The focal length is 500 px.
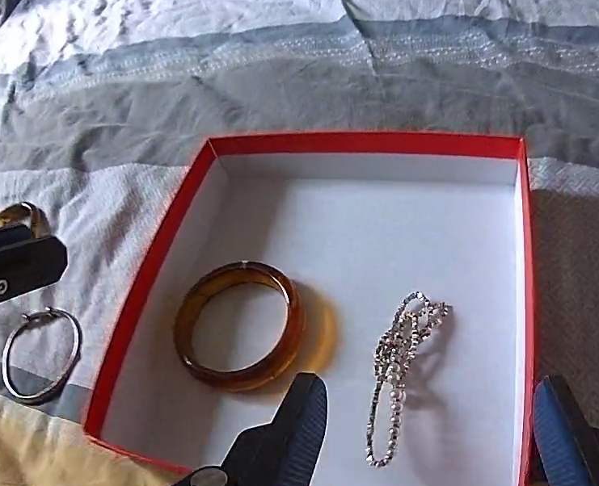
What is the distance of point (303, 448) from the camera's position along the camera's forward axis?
0.092 metres

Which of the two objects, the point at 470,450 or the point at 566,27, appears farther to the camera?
the point at 566,27

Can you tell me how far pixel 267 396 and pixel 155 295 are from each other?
3.46 inches

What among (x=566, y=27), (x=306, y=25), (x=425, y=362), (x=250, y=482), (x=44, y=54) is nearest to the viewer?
(x=250, y=482)

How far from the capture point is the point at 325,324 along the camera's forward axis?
26.4 centimetres

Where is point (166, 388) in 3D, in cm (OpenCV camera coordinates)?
(-7.7, 7.8, 26.2)

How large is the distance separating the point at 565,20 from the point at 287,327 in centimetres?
45.8

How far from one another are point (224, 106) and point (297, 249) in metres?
0.193

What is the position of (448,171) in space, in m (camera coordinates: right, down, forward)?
(0.090, -0.044, 0.294)

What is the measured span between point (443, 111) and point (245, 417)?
10.25 inches

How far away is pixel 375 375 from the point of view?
238 millimetres

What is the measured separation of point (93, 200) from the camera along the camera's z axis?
38.8 cm

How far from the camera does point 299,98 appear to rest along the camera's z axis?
41.5 centimetres

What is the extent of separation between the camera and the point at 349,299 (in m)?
0.270

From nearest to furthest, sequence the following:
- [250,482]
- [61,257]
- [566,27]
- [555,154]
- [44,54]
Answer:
[250,482] → [61,257] → [555,154] → [566,27] → [44,54]

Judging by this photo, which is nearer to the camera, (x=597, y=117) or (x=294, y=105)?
(x=597, y=117)

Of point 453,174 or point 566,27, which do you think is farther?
point 566,27

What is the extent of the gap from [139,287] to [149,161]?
0.162 meters

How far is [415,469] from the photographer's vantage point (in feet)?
0.668

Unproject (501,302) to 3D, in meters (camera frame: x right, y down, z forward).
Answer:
(0.105, 0.031, 0.244)

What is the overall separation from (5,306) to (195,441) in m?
0.207

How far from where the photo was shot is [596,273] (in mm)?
238

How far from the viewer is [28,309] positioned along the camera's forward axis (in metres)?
0.330
